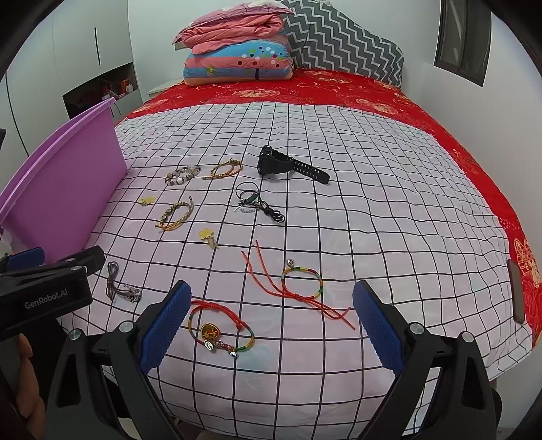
- depth to the checked sheet at (373, 203) (centimeters): 34
- range to the pillows at (237, 60) (centimeters): 84
- line length point (293, 325) to point (157, 196) (centimeters): 32
- direct distance the checked sheet at (373, 203)–point (262, 391) (centimeters): 33
